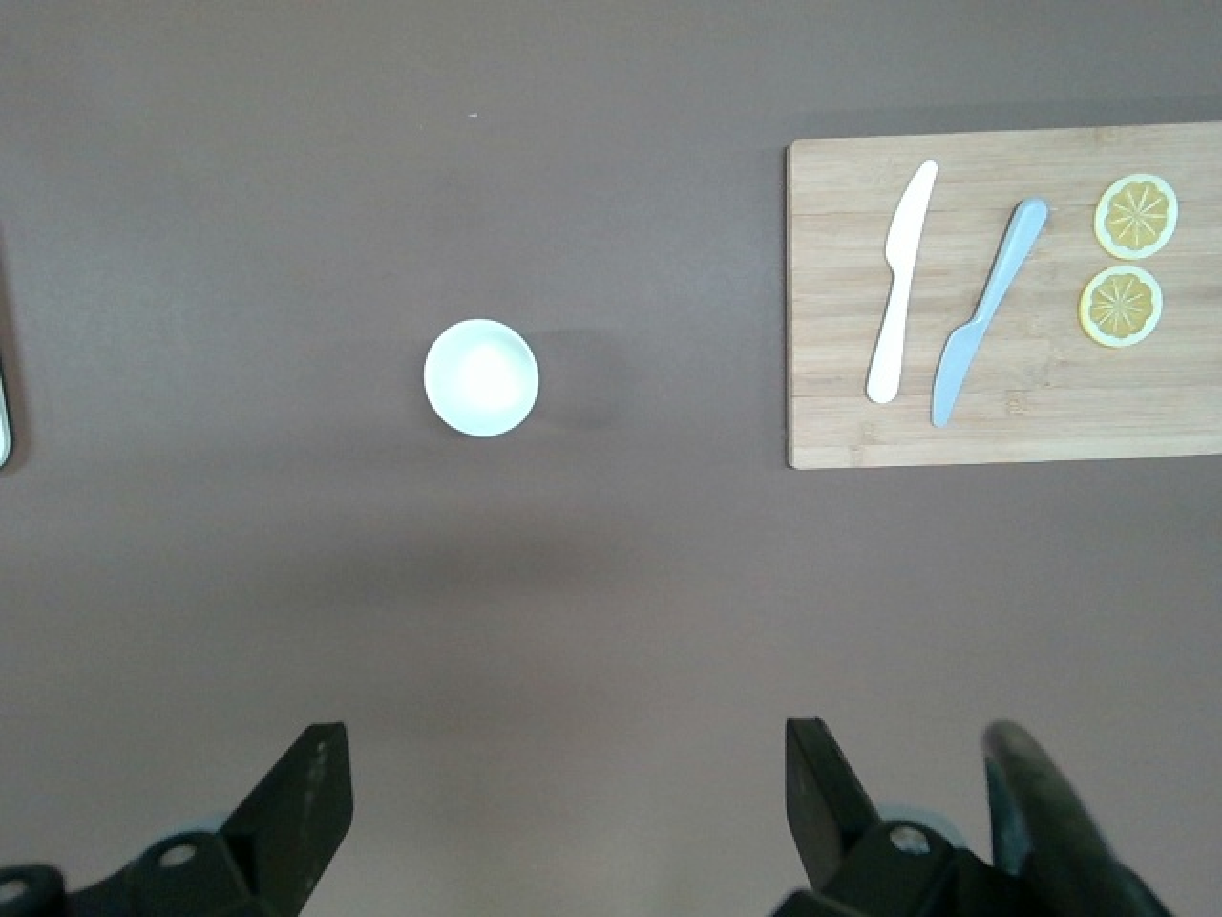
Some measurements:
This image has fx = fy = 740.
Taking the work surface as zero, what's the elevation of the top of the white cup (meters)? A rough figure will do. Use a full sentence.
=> The top of the white cup is 0.07 meters above the work surface.
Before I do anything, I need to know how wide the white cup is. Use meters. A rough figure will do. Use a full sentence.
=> Edge to edge, the white cup spans 0.07 meters.
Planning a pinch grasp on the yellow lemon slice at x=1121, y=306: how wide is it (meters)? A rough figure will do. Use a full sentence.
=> In reality, the yellow lemon slice at x=1121, y=306 is 0.06 meters wide.
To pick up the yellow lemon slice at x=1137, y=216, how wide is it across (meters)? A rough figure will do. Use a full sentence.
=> In reality, the yellow lemon slice at x=1137, y=216 is 0.06 meters wide.
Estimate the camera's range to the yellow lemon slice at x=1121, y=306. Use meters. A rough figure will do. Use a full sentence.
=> The depth of the yellow lemon slice at x=1121, y=306 is 0.53 meters.
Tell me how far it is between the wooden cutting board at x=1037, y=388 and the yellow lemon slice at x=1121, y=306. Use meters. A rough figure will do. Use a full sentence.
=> distance from the wooden cutting board at x=1037, y=388 to the yellow lemon slice at x=1121, y=306 is roughly 0.08 meters
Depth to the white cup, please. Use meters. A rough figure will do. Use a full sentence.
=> Measured from the camera, the white cup is 0.51 meters away.
